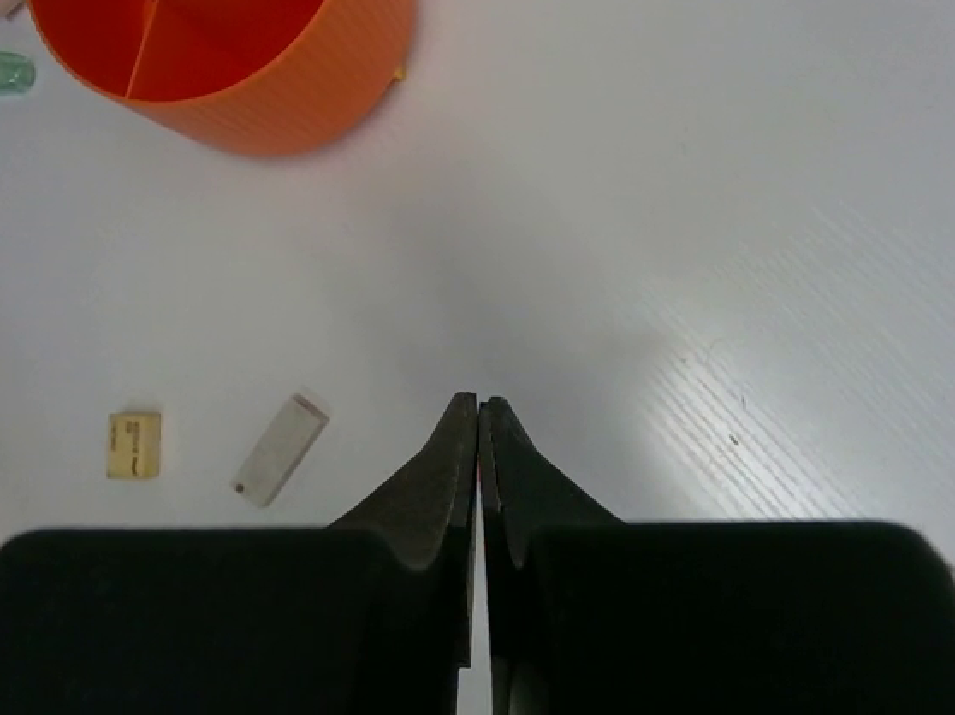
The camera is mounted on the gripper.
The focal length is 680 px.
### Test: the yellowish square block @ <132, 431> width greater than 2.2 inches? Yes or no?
No.

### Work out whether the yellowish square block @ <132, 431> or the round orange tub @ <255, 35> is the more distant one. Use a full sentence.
Comparing the yellowish square block @ <132, 431> with the round orange tub @ <255, 35>, the object at greater depth is the yellowish square block.

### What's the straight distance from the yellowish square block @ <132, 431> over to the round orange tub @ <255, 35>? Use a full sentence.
Measured in 3D, the distance from the yellowish square block @ <132, 431> to the round orange tub @ <255, 35> is 0.204 meters.

